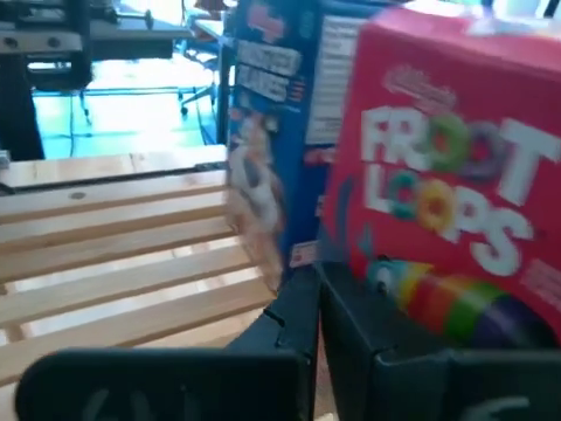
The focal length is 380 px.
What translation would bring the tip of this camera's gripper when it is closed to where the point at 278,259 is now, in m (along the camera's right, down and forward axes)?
(-0.012, 0.003, 0.055)

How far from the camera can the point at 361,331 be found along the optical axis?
0.215 feet

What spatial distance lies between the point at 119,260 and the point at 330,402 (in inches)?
4.73

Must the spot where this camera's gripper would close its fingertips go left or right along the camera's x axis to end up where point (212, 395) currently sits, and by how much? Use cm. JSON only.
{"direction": "left", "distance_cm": 1.8}

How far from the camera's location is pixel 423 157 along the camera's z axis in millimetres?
78

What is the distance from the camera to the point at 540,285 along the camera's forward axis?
0.200ft

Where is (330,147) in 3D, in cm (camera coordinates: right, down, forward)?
(1.8, -2.3, 14.0)

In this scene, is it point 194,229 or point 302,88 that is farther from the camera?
point 194,229

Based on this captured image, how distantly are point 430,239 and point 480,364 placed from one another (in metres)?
0.048

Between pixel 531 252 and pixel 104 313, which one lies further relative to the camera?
pixel 104 313

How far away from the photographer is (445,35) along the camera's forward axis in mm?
71

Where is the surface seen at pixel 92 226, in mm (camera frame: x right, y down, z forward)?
(-100, 8, 202)

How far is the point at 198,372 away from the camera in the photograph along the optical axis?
35 millimetres

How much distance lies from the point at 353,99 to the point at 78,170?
0.582m

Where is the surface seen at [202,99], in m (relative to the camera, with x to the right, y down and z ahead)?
(-0.708, -1.010, 3.460)

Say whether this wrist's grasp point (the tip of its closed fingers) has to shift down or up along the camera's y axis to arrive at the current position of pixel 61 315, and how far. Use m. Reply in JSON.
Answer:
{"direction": "down", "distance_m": 0.025}

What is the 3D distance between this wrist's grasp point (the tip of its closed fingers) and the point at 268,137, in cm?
6.8

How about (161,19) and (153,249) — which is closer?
(153,249)

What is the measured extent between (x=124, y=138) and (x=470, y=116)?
2.888 meters

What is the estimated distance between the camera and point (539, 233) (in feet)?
0.197

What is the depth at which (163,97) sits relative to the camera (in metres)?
3.492

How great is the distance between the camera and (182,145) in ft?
8.857

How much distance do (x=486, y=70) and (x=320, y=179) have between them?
86mm

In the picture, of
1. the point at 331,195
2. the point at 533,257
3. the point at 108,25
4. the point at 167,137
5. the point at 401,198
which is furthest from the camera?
the point at 167,137

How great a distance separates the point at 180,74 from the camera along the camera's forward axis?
3.372 m

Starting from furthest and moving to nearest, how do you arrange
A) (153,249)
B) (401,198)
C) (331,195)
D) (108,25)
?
1. (108,25)
2. (153,249)
3. (331,195)
4. (401,198)

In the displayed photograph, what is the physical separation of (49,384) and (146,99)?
3687 millimetres
